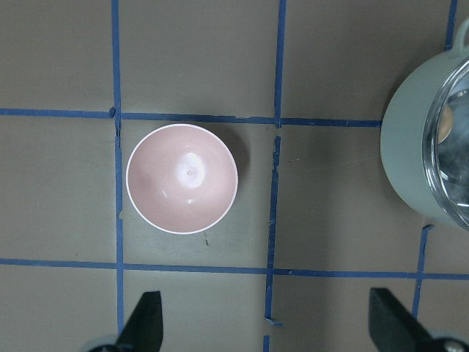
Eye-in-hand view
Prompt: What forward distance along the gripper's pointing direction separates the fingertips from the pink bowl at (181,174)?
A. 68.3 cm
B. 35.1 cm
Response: B

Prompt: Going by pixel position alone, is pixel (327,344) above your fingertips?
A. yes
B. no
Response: B

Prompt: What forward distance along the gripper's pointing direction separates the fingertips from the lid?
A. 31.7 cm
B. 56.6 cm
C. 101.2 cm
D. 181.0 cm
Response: A

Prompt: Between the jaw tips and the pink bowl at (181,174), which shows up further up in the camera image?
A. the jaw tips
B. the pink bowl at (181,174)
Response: B

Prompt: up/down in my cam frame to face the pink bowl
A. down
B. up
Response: B

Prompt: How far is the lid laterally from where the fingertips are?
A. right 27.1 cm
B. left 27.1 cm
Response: A

